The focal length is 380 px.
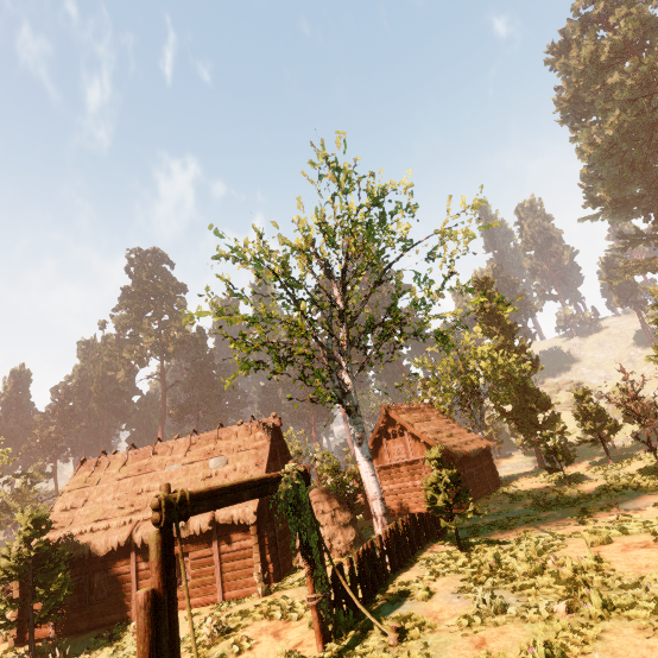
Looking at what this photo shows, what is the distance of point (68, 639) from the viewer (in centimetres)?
1688

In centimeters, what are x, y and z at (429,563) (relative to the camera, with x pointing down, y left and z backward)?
(779, -334, -1241)

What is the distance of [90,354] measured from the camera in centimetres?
8144

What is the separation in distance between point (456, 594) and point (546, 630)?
2.88 metres

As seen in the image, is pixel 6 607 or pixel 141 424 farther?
pixel 141 424

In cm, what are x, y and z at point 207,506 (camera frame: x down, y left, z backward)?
(310, 211, -668)

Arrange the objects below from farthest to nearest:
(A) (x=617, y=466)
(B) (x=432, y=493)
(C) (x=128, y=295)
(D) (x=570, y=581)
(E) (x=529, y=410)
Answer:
(C) (x=128, y=295) → (E) (x=529, y=410) → (A) (x=617, y=466) → (B) (x=432, y=493) → (D) (x=570, y=581)

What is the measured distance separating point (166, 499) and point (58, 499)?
2078 centimetres

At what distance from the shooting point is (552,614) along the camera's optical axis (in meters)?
6.92

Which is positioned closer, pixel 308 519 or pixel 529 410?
pixel 308 519

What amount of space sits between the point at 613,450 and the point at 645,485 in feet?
105

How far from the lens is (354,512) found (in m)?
24.4

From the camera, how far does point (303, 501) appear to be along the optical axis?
8.66m

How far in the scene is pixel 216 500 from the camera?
6887 millimetres

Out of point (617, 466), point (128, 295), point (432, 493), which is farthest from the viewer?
point (128, 295)

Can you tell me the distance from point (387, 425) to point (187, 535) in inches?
660

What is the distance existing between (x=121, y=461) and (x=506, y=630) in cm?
2255

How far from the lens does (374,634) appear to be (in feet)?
26.2

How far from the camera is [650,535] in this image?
10.1 meters

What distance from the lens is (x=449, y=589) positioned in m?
9.37

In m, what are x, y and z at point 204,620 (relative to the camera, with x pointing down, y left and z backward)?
(10.70, 4.52, -14.02)

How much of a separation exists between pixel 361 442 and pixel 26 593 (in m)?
17.6

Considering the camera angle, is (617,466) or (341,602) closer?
(341,602)
